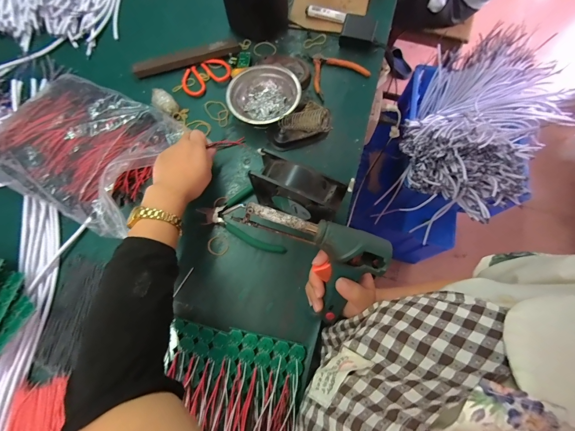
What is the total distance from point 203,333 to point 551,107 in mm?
1247

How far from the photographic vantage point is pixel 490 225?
3.921 ft

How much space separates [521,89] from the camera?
2.924ft

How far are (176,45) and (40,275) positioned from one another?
507 millimetres

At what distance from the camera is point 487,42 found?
0.89m

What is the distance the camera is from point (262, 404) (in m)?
0.34

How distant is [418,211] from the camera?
0.85 metres

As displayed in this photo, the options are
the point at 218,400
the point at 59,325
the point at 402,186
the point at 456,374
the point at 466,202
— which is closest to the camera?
the point at 456,374

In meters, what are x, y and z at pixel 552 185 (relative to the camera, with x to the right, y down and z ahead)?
(1.440, -0.163, 1.444)

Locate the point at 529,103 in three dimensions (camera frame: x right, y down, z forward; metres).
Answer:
(0.797, -0.369, 0.877)

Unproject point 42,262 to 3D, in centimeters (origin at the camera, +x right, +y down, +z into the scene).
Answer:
(-37.2, 7.1, 40.2)

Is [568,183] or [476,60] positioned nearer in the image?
[476,60]

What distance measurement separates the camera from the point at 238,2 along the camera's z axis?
0.51m

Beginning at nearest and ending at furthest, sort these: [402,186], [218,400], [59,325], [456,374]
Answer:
[456,374], [218,400], [59,325], [402,186]

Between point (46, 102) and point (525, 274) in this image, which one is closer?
point (525, 274)

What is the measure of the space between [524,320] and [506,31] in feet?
3.72

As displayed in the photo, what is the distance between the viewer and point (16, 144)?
16.05 inches

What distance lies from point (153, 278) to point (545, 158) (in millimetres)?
1922

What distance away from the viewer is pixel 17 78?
495 millimetres

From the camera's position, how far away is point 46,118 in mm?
423

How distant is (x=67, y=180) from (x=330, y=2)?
0.63m

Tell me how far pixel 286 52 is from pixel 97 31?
411 mm
